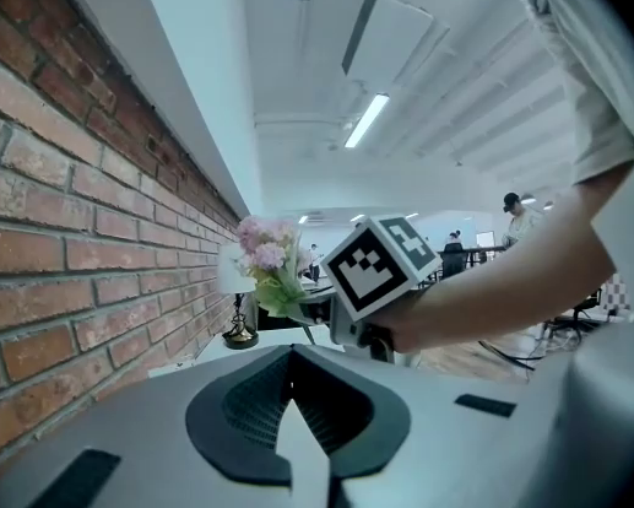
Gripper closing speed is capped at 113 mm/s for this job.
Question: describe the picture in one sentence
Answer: A wrist-level view of a bright indoor space with a brick wall on the left, a lamp, pink flowers with green leaves, and a person's arm reaching in with a device that has a black-and-white marker cube on it.

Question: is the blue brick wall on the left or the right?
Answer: The brick wall is on the left, but it's reddish-brown, not blue.

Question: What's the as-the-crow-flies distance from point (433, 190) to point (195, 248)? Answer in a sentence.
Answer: Between point (433, 190) and point (195, 248), the distance is 4.84 m.

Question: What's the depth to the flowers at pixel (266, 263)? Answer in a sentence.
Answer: The camera depth at the flowers at pixel (266, 263) is 0.23 m.

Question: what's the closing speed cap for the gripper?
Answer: 113 mm/s

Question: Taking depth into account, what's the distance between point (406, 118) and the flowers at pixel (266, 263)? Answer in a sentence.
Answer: From point (406, 118) to the flowers at pixel (266, 263) it is 3.71 m.

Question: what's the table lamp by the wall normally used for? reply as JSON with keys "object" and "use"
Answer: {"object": "table lamp", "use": "lighting a room or work area"}

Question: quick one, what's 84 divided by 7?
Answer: 12

